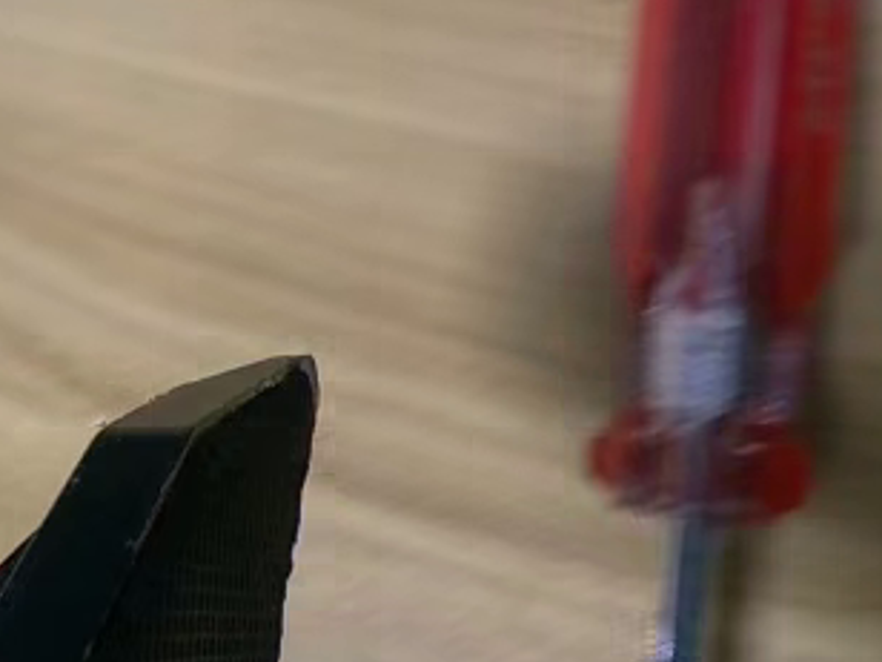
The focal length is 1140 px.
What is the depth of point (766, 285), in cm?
12.6
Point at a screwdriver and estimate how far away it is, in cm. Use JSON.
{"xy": [745, 58], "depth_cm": 13.1}
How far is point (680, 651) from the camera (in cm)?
12.6
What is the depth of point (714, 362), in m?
0.125
